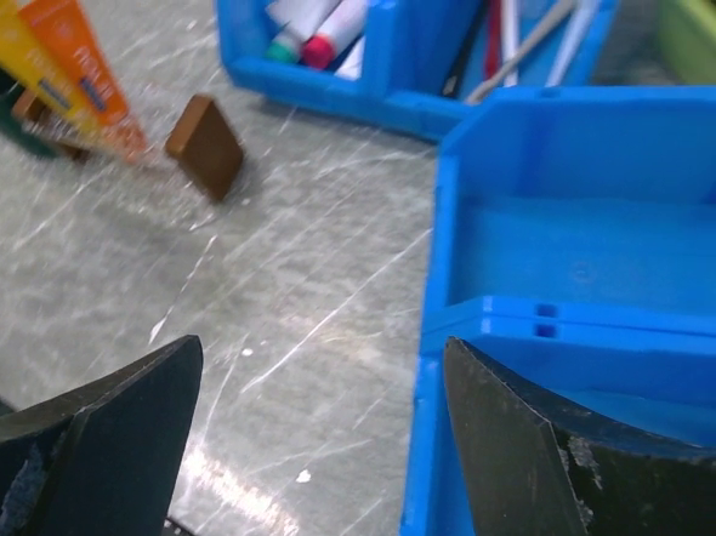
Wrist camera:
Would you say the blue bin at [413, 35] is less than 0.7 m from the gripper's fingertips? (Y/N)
Y
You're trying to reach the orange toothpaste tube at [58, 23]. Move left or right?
left
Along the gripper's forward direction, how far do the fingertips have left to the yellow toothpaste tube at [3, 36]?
11.5 in
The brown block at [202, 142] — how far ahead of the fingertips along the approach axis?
10.2 in
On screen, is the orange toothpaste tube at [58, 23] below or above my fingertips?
above
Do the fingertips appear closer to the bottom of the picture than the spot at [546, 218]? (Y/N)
Y
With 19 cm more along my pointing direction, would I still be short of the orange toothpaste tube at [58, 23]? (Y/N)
Y
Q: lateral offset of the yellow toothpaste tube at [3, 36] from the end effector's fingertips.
9.9 in to the left
